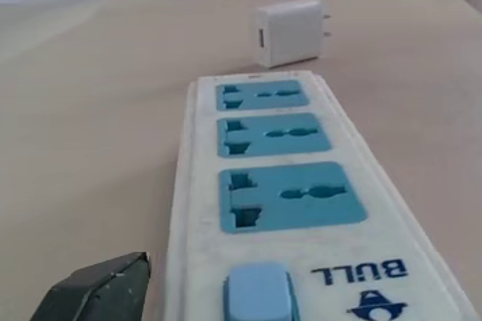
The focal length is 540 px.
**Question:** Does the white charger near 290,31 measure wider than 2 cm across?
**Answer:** Yes

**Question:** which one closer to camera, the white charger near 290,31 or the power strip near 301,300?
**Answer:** The power strip

